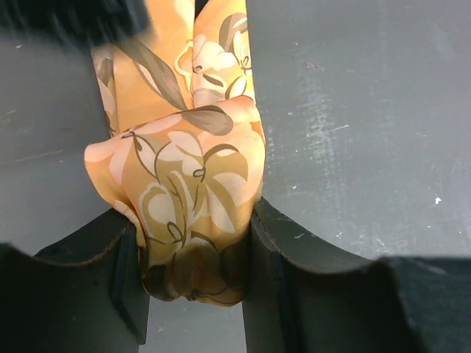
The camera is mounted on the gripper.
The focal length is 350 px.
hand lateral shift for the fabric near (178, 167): Left 0.005 meters.
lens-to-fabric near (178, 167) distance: 0.095 meters.
